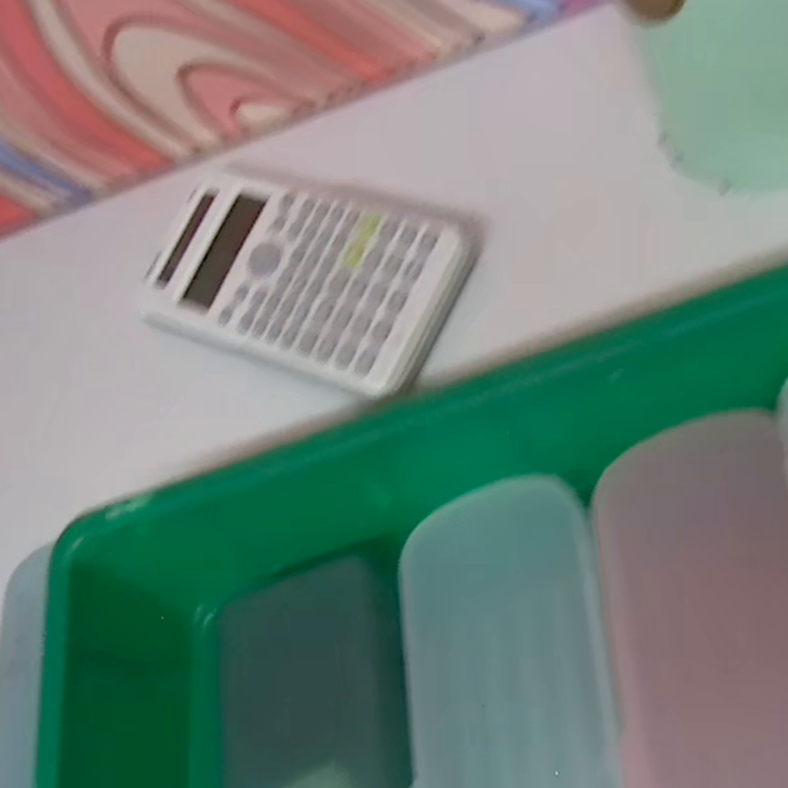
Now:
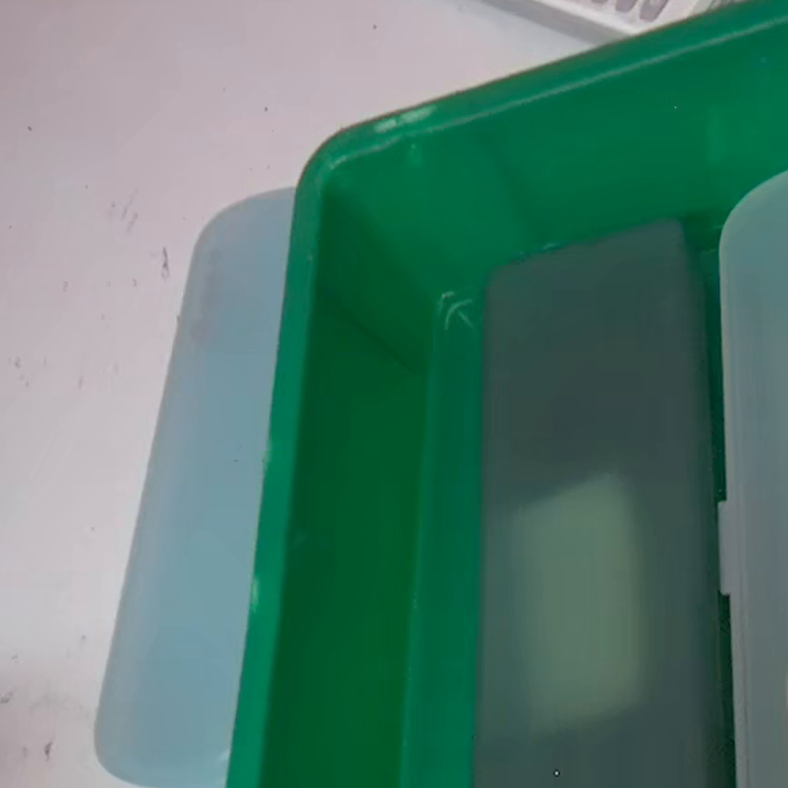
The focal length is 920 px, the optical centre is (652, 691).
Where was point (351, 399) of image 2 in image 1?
[117, 735]
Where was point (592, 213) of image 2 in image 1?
[304, 548]
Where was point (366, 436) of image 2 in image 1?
[134, 762]
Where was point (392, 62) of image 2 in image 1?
[151, 404]
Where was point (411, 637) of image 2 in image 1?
out of view
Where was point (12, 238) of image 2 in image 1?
out of view
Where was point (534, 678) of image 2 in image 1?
out of view
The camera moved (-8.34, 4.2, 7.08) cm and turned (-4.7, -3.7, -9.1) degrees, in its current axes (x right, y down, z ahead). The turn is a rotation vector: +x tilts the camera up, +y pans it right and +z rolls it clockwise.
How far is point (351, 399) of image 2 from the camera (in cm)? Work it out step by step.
Same point in image 1: (117, 735)
Lens distortion: small, but non-square pixels can throw off triangulation
Depth by eye ≈ 28.9 cm
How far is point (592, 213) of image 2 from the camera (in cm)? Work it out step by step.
Same point in image 1: (304, 548)
Lens distortion: small, but non-square pixels can throw off triangulation
Depth by eye ≈ 29.8 cm
